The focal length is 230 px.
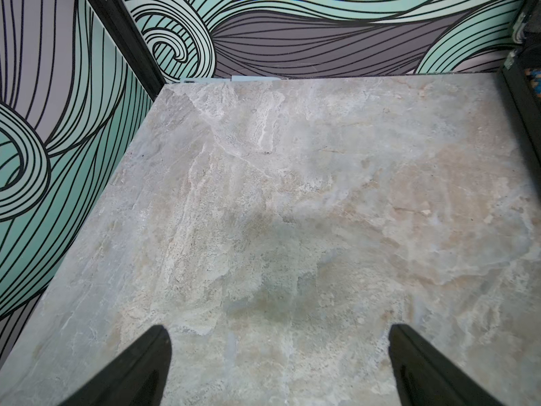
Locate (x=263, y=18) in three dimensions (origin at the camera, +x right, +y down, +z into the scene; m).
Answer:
(-0.009, -0.254, 0.338)

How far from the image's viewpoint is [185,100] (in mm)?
388

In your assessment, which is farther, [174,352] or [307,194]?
[307,194]

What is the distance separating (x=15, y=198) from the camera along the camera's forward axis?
0.263 metres

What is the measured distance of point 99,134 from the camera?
35.4cm

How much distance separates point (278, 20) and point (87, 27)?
0.876ft

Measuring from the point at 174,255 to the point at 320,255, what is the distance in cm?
15.3

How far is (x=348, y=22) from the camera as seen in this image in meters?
0.318

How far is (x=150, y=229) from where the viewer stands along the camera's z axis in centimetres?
26.7

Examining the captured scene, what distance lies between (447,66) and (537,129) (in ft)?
0.523

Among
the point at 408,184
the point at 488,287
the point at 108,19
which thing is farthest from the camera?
the point at 108,19

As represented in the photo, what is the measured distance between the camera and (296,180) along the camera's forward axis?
10.49 inches

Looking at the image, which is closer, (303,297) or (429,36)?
(303,297)

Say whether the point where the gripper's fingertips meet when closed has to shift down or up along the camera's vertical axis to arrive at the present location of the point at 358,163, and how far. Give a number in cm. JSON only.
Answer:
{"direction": "up", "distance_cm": 9.5}

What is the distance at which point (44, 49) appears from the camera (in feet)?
0.922

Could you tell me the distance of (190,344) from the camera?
0.653 ft

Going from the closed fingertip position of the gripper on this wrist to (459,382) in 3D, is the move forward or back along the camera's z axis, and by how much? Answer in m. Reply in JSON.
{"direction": "back", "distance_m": 0.034}

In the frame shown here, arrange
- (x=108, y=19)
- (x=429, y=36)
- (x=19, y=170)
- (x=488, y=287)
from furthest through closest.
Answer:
1. (x=108, y=19)
2. (x=429, y=36)
3. (x=19, y=170)
4. (x=488, y=287)

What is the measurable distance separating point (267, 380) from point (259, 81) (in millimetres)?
383

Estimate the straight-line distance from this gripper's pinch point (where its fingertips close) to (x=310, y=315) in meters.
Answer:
0.111

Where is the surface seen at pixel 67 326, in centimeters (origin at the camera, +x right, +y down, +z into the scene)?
(-19.6, 11.2, 22.6)

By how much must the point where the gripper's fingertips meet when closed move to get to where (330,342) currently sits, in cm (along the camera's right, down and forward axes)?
(4.5, 5.5, 8.7)

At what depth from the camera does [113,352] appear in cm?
20.7

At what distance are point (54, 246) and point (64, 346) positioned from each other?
5.47 inches

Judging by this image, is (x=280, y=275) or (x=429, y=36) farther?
(x=429, y=36)

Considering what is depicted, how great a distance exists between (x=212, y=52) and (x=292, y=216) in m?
0.311

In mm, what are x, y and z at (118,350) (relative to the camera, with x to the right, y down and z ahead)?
(-135, 123, 208)
